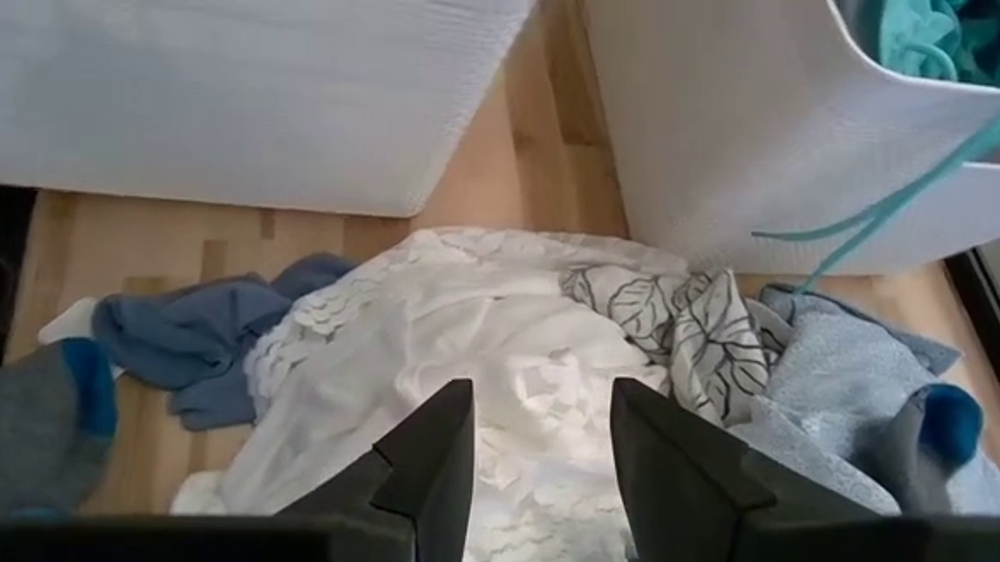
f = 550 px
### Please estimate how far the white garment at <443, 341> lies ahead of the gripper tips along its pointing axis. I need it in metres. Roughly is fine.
0.19

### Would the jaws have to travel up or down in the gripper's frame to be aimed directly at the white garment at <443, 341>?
down

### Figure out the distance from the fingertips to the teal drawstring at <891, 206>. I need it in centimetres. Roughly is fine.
32

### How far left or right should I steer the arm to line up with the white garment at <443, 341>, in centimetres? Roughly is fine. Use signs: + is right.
-3

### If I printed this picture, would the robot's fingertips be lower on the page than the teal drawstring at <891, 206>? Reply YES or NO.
YES

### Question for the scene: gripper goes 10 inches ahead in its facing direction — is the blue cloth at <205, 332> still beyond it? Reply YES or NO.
NO

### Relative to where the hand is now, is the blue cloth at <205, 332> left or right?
left

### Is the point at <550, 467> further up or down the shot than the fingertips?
down

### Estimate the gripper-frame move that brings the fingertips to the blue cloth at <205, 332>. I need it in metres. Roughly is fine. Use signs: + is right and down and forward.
(-0.17, 0.07, 0.19)

